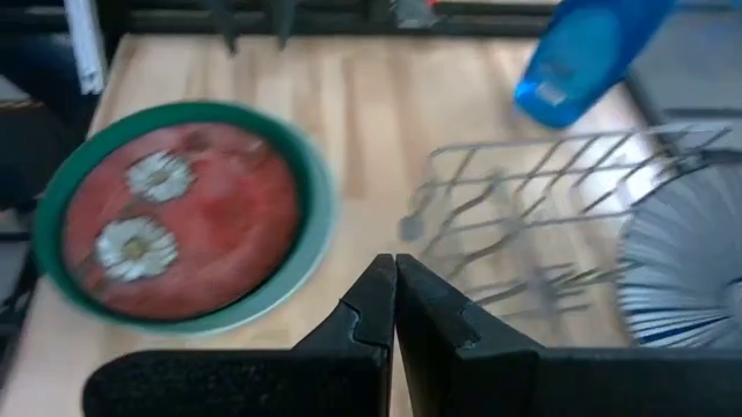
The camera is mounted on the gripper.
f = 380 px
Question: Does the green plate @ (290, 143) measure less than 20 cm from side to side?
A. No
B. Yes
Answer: A

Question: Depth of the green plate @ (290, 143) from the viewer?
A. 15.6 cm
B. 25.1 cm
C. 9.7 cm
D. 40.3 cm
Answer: D

